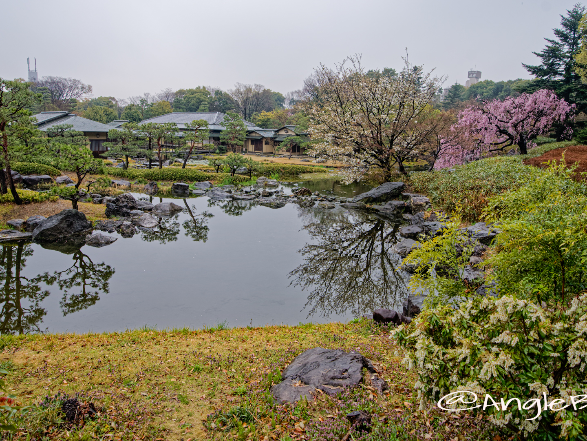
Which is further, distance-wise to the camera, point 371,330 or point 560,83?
point 560,83

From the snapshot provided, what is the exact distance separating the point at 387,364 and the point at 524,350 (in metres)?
2.88

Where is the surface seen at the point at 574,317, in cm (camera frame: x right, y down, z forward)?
(229, 79, 296)

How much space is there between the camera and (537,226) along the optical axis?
4.11 metres

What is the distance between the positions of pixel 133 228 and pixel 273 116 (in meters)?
45.4

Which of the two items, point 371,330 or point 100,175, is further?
point 100,175

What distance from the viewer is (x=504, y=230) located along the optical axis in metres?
4.71

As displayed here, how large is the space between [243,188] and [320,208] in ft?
25.5

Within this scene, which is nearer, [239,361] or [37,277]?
[239,361]

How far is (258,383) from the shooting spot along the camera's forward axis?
4.91 m

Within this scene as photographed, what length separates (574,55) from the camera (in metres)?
28.0

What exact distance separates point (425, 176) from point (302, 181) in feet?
37.8

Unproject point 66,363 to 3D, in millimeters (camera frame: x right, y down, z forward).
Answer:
(-3587, 2249, 5250)

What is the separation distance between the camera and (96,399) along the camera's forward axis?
429 centimetres

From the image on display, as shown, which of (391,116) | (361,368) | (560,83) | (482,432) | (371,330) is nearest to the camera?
(482,432)

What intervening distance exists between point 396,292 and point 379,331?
2.81m

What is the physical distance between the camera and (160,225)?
15.5 metres

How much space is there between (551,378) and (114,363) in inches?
220

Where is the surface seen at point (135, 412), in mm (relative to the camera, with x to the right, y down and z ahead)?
(-1941, 2350, 4143)

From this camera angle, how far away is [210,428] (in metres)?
4.00

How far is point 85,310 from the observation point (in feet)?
25.8

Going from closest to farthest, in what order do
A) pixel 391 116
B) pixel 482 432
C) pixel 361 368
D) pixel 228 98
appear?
pixel 482 432, pixel 361 368, pixel 391 116, pixel 228 98

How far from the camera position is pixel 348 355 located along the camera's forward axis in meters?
5.27
